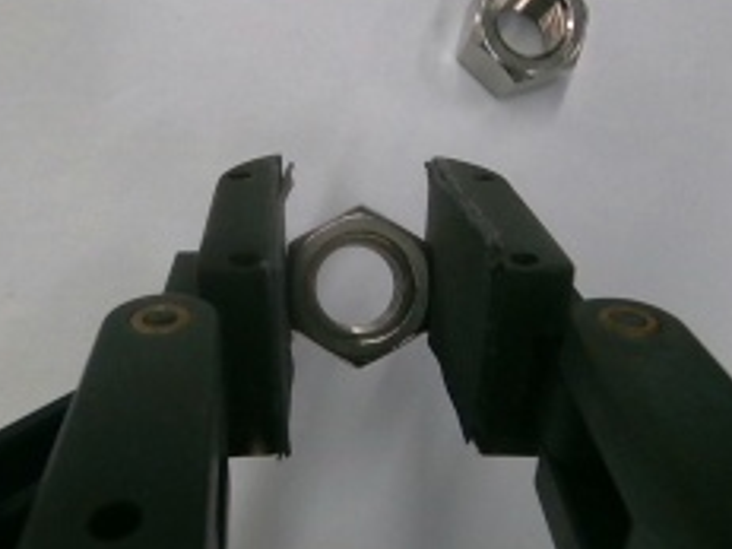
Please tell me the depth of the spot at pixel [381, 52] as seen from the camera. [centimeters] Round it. 14 centimeters
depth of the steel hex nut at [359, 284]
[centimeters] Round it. 13 centimeters
